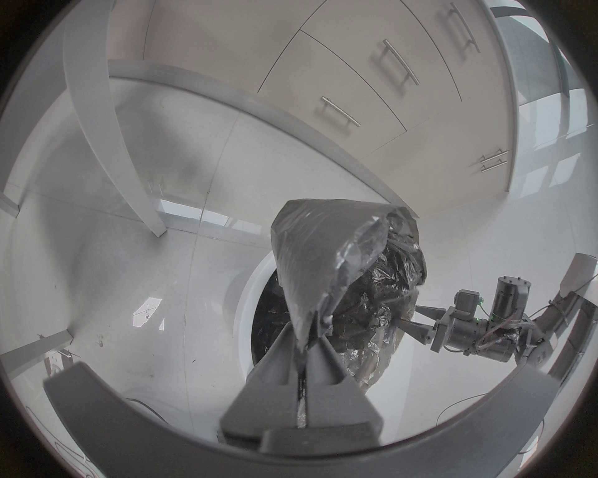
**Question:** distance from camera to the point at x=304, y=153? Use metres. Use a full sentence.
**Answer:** Relative to the camera, the point at x=304, y=153 sits at a depth of 0.592 m.

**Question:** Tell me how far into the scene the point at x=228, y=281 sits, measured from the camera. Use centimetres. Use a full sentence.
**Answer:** The distance between the lens and the point at x=228, y=281 is 33.9 cm.

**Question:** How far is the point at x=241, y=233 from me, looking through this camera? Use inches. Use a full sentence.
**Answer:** From the lens, the point at x=241, y=233 is about 15.2 in away.

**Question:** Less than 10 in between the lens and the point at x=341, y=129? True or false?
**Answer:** false

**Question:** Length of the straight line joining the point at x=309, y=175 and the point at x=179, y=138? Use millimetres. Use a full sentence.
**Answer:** The real-world distance between the point at x=309, y=175 and the point at x=179, y=138 is approximately 439 mm.

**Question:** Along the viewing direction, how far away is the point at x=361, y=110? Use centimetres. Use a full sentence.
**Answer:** The point at x=361, y=110 appears at a camera distance of 39.5 cm.

